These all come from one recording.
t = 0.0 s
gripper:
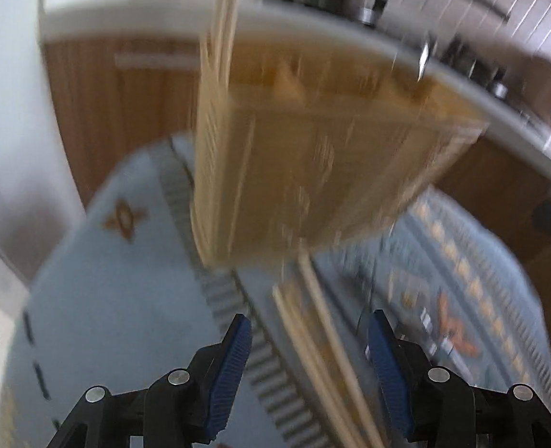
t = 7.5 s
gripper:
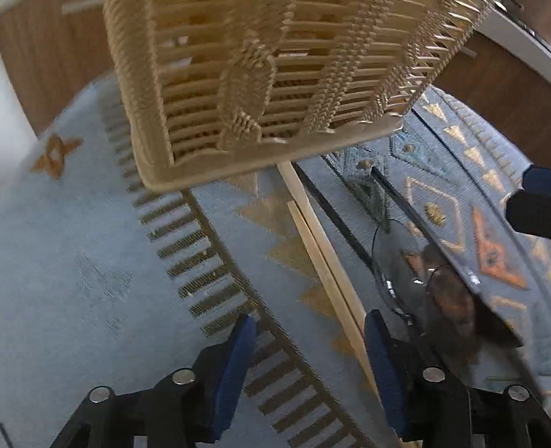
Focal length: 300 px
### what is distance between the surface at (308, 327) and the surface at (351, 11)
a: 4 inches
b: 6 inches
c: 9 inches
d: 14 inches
b

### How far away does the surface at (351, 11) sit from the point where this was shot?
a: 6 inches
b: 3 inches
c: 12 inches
b

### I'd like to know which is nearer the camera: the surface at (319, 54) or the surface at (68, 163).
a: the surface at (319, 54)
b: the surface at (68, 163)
a

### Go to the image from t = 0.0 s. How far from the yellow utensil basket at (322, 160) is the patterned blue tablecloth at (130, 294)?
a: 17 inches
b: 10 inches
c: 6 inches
c

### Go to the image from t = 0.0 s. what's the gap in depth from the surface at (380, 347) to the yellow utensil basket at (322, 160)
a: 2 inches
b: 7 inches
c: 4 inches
a

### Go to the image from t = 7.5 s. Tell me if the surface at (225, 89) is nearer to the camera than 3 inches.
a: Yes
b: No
b

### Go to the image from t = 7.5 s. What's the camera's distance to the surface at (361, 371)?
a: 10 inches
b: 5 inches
b

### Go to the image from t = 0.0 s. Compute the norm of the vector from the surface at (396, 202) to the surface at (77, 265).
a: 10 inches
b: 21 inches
a

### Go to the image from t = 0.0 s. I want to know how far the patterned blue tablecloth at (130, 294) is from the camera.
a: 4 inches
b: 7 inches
b

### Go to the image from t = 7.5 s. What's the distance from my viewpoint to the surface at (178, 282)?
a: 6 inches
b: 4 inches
a

